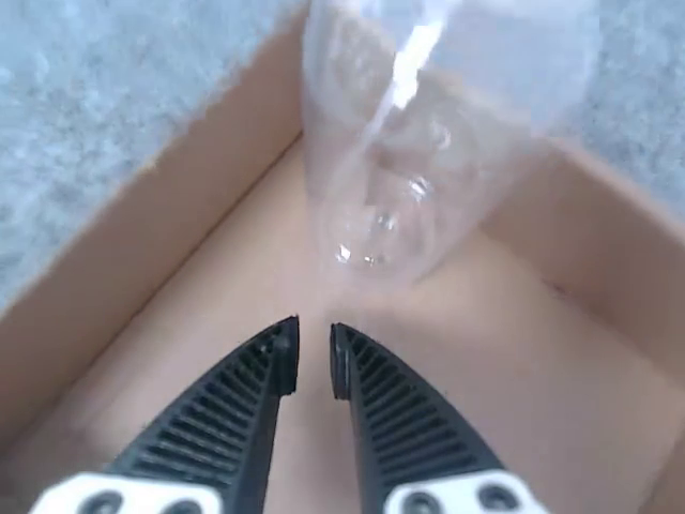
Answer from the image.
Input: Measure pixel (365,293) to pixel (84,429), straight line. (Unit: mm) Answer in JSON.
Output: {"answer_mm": 93}
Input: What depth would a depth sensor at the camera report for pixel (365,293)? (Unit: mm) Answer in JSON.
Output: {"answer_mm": 159}
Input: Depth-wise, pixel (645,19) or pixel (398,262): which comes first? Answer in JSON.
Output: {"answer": "pixel (398,262)"}
